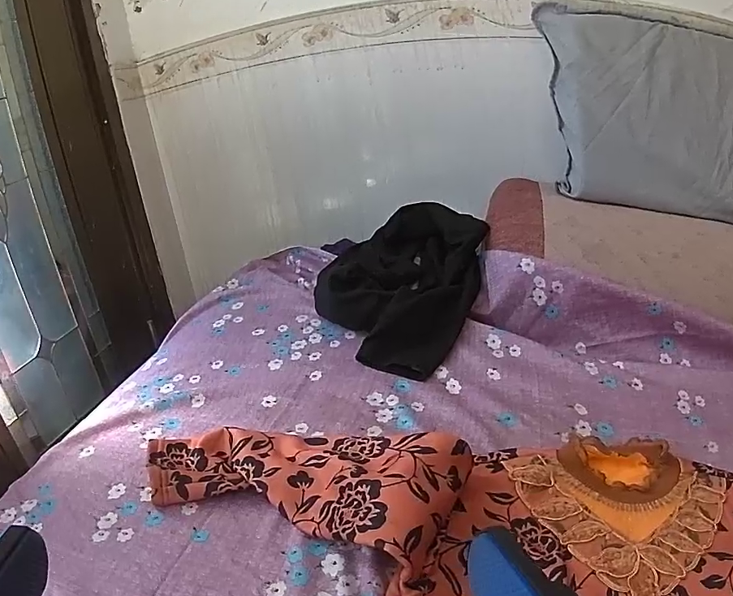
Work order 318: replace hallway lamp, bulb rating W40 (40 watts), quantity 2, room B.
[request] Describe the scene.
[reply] An orange top with black flowers and a lacy collar is spread out on a purple floral sheet, with a crumpled black garment lying behind it. A grey-blue pillow rests at the upper right, and patterned glass panels in a dark frame stand on the left. The pale wall behind has a decorative floral border, and the tips of the gripper show at the bottom edge.
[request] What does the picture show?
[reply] Clothes lying on a bed with a purple floral sheet, seen from a gripper's camera.
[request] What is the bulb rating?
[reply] W40 (40 watts)
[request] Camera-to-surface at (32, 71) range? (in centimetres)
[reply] 83.6
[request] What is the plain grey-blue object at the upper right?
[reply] A pillow
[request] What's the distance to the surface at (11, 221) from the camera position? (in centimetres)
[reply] 82.7
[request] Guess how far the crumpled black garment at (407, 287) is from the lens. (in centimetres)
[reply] 79.0
